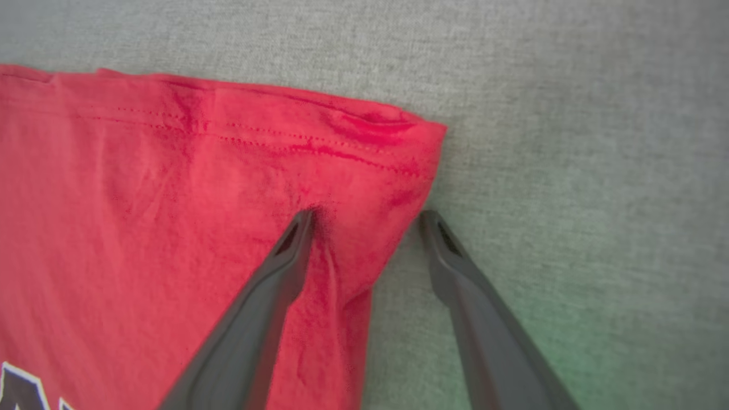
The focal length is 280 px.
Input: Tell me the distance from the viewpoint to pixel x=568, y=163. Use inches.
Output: 3.6 in.
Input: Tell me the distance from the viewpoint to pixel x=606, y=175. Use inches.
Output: 3.5 in.
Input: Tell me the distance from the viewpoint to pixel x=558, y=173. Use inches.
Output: 3.6 in.
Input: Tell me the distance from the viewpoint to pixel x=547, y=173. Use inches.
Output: 3.6 in.
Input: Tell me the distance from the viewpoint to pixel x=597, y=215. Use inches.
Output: 3.5 in.
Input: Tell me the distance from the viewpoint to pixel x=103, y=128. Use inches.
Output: 6.3 in.
